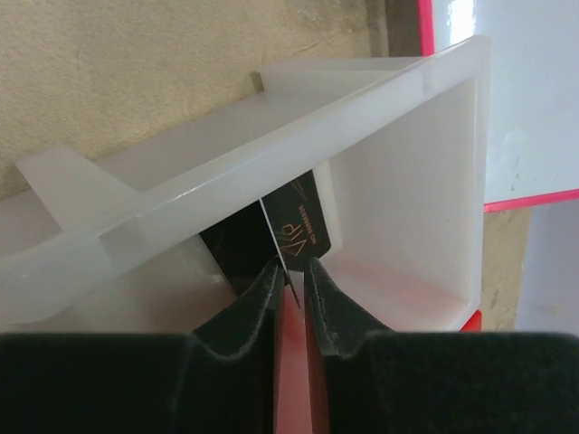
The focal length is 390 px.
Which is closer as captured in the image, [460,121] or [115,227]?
[115,227]

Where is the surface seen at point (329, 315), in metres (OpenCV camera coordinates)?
(0.009, 0.022, 0.088)

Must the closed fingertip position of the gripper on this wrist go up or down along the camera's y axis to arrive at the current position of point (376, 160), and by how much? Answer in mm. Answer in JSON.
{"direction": "up", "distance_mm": 43}

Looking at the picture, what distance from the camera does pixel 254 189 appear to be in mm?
80

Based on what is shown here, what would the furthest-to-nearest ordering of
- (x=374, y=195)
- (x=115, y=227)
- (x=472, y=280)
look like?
(x=374, y=195) → (x=472, y=280) → (x=115, y=227)

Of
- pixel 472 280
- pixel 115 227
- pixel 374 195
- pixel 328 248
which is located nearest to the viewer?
pixel 115 227

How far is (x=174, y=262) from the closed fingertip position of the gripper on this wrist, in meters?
0.05

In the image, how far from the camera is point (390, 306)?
0.592 ft

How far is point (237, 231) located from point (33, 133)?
3.09 inches

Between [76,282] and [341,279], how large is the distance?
0.523 feet

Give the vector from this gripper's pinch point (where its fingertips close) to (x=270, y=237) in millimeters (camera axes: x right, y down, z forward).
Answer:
(-10, -9, 25)

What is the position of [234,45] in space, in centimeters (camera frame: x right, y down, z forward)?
(-2.1, -6.6, 15.2)

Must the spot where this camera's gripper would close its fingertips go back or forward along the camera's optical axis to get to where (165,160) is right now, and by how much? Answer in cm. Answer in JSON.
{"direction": "back", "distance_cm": 3.5}

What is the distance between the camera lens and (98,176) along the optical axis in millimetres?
89

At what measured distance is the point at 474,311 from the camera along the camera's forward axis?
0.17 m

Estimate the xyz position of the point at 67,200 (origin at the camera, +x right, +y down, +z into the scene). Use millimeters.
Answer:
(-45, -3, 80)

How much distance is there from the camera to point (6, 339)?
3.4 cm

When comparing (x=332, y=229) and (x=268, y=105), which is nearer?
(x=268, y=105)

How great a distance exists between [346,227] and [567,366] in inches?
7.25

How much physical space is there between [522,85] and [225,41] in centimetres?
13.4

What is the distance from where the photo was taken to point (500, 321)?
1.514 feet

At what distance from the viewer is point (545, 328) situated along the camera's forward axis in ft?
1.68

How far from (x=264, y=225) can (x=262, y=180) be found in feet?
0.30

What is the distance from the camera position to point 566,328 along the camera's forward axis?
0.49 m

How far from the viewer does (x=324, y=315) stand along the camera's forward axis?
0.09 metres

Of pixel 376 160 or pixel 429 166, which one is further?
pixel 376 160
